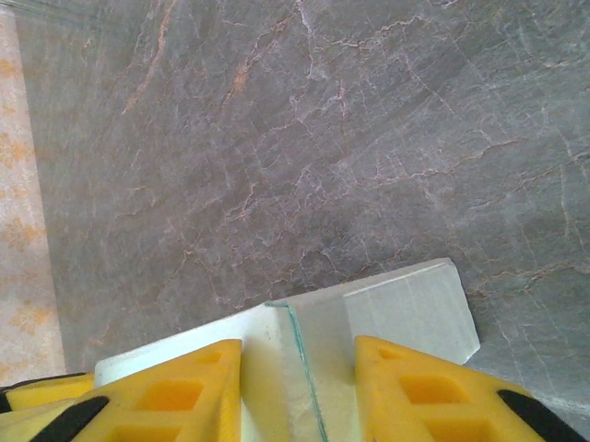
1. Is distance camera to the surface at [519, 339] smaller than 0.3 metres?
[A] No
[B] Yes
B
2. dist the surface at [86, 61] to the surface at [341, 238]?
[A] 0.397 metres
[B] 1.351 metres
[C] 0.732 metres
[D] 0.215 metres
A
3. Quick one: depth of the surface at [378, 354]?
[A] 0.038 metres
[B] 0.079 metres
B
